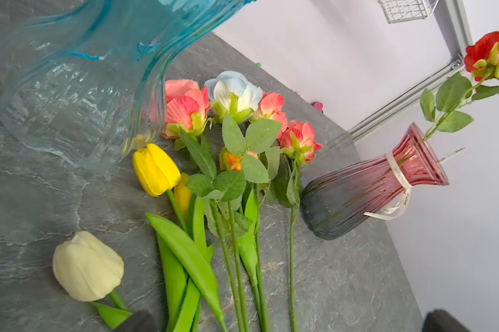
Prompt: A list sorted from nearest to farthest from the camera puts the maroon vase at (357,190) before the yellow tulip at (155,167). Is that order correct or wrong?
Response: wrong

Prompt: From the viewpoint of someone facing the lens, which side is the maroon vase at (357,190) on when compared to the teal-blue vase at (80,64), right or left?
Response: left

Prompt: Which way should a wrist camera swing, right or left, to re-center its view from the teal-blue vase at (80,64) to the maroon vase at (357,190)?
Response: right

Prompt: Shifting the gripper to the camera's left: is that moving closer to the cream tulip at (86,264)?
Response: yes

Prompt: Using a camera frame where z increases straight out from the lens, is the z value of the maroon vase at (357,190) larger than that of the cream tulip at (86,264)?
Response: yes

Prompt: In the camera's view, would moving the gripper a little to the left bring it sideways nearer to the yellow tulip at (155,167)?
Response: yes

